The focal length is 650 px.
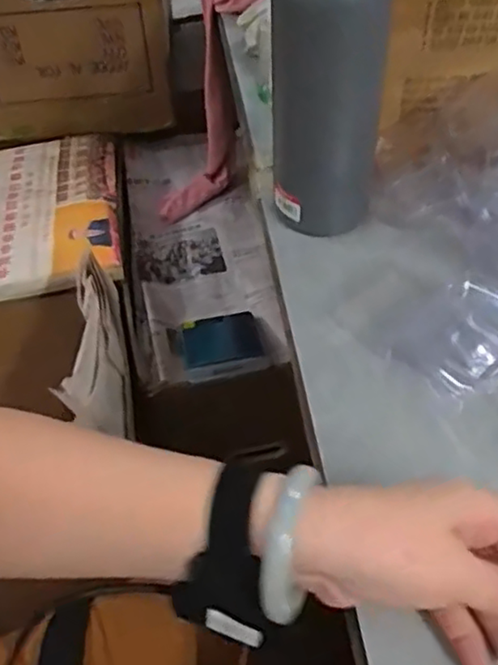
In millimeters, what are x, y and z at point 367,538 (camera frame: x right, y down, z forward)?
(52, 89, 302)

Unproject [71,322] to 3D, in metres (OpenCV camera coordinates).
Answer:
(-0.261, -0.017, 0.971)

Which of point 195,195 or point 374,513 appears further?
point 195,195

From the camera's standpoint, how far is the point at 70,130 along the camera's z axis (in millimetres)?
1163

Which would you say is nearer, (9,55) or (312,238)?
(312,238)

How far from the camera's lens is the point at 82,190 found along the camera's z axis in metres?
1.03

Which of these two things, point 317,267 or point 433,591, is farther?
point 317,267

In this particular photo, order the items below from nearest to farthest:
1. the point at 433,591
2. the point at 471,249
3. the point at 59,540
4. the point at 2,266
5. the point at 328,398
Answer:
the point at 433,591 < the point at 59,540 < the point at 328,398 < the point at 471,249 < the point at 2,266

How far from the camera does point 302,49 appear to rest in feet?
1.44

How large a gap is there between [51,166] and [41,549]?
0.84 meters

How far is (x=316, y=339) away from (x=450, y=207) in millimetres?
160

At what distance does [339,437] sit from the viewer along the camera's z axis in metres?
0.43

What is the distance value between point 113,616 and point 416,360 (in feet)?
1.05

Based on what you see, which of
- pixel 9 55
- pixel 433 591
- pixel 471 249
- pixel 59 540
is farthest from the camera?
pixel 9 55

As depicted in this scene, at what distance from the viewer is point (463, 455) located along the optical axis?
0.42m

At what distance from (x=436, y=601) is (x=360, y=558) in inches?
1.54

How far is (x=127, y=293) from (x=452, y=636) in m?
0.72

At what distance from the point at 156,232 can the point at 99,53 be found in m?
0.32

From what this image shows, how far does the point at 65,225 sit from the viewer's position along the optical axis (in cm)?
99.4

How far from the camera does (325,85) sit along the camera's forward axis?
1.483ft

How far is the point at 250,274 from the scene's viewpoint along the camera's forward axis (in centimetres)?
101.4

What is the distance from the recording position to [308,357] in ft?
1.52

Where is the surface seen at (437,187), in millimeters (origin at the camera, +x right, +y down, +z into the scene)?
(155, -119, 518)
